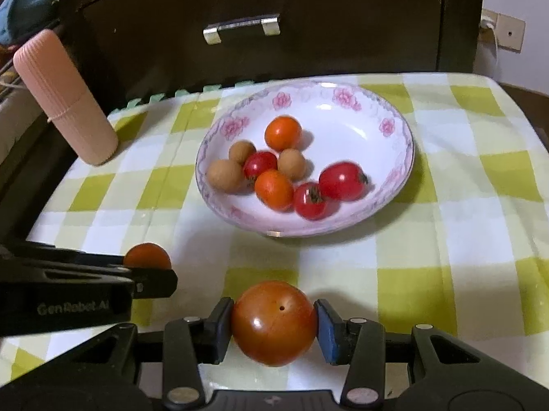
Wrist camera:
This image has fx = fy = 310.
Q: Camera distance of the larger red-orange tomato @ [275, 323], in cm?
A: Around 11.8 cm
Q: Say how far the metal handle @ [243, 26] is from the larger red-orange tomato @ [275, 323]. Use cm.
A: Around 31.5 cm
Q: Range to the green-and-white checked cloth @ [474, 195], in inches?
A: Around 8.3 in
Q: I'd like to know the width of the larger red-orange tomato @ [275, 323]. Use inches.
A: Around 1.4 in
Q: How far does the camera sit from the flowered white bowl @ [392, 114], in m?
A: Around 0.238 m
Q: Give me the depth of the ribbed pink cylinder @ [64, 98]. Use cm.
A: Around 25.2 cm
